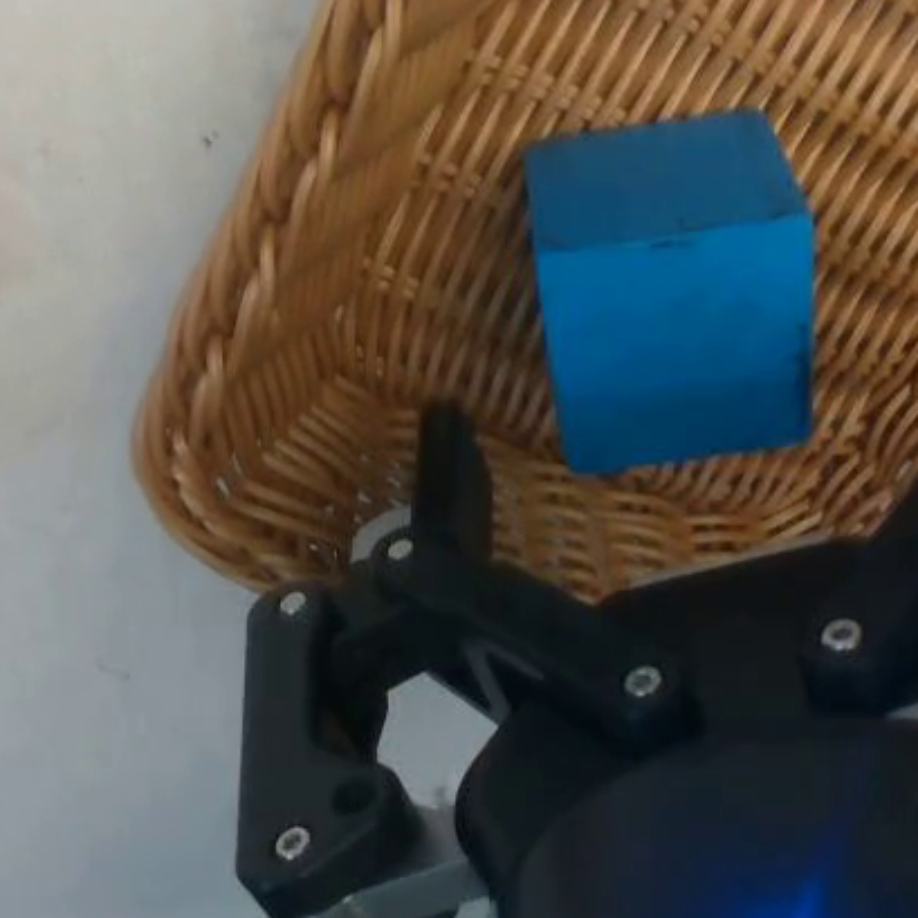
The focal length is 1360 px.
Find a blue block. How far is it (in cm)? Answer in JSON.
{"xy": [669, 227], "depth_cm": 24.2}
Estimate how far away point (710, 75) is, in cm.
27.8
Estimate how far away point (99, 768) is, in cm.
40.6
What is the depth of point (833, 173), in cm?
29.4
